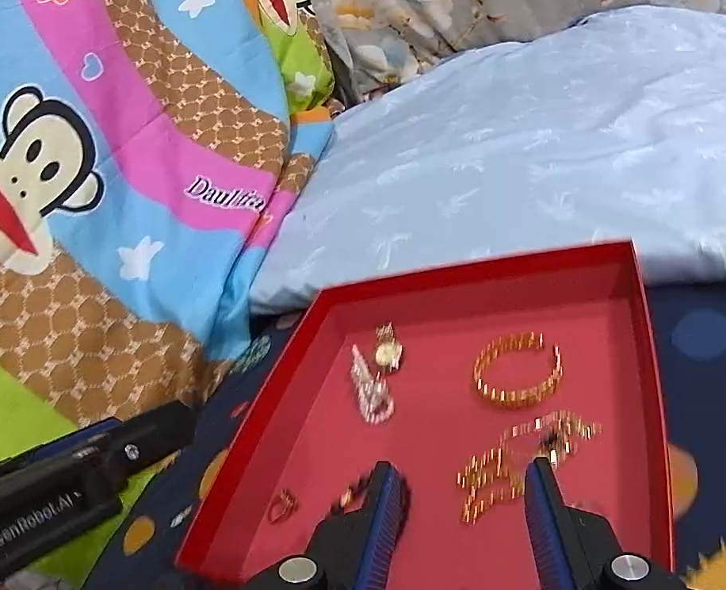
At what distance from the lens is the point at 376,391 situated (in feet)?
1.061

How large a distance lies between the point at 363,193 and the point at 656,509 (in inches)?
17.93

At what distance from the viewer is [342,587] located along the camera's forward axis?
0.232 ft

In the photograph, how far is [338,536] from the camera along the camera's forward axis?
0.280 feet

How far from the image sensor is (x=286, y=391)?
1.103ft

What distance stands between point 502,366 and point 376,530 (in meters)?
0.237

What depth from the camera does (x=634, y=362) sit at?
0.260 m

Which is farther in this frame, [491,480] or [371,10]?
[371,10]

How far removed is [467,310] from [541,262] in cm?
6.9

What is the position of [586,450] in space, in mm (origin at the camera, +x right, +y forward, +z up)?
(116, 229, -81)

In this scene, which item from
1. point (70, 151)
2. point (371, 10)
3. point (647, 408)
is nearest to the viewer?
point (647, 408)

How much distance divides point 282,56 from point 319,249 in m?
0.574

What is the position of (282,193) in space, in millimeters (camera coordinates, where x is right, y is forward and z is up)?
(-105, 616, 130)

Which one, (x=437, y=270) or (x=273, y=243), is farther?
(x=273, y=243)

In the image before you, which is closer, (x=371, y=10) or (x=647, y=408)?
(x=647, y=408)

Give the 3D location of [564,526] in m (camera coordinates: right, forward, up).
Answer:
(0.037, 0.079, -0.043)

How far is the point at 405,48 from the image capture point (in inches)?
41.89

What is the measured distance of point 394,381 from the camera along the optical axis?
341mm

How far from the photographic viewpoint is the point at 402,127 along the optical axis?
731mm

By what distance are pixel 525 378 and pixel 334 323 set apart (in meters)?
0.168

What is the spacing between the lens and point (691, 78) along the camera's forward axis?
53.3cm

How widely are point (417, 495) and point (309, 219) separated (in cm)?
36.9

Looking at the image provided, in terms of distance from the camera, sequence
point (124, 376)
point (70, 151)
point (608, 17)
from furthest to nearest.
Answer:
point (608, 17)
point (70, 151)
point (124, 376)
